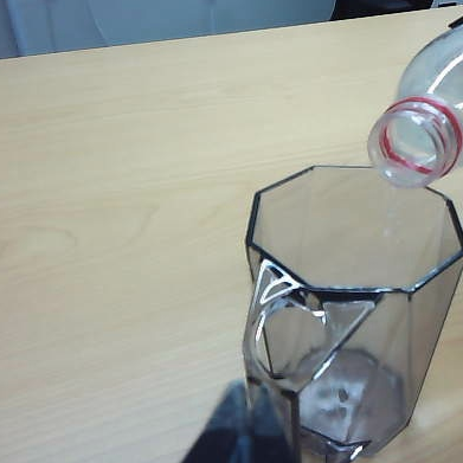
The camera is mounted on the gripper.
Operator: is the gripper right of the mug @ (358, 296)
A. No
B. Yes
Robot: A.
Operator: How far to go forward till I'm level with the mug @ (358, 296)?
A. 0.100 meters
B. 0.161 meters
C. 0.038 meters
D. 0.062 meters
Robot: D.
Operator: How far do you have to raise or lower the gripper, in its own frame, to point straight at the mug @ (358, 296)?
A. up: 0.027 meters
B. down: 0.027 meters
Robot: B.
